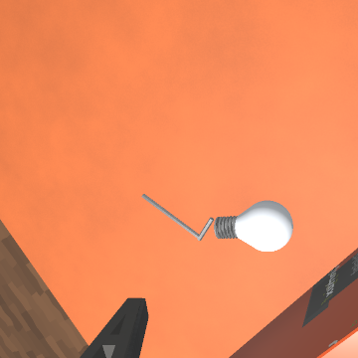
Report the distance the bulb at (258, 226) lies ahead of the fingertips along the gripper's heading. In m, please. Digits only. 0.090
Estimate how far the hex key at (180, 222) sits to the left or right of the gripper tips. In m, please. left 0.044
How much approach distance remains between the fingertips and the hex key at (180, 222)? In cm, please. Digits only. 12.8
